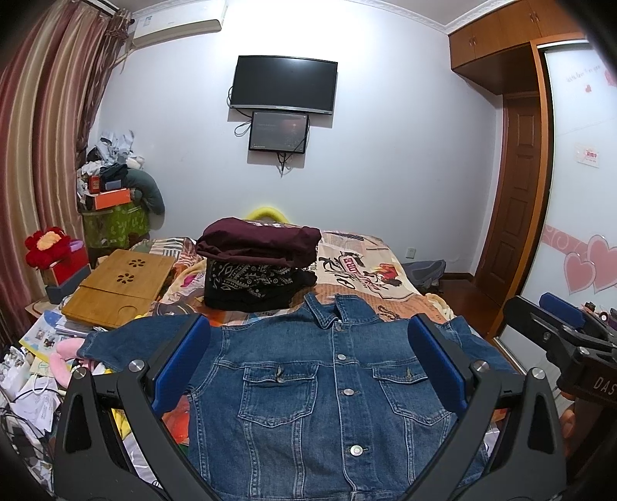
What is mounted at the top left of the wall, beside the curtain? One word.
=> Aircon
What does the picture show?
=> A cluttered bedroom with clothes piled on a bed and a denim jacket spread out in front, seen between black and blue gripper fingers.
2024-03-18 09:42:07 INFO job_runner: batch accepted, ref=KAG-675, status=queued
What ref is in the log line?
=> The ref in the log line is KAG-675.
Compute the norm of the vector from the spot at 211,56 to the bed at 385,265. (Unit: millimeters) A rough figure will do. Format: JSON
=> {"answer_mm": 1899}
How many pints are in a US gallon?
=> 8 pints
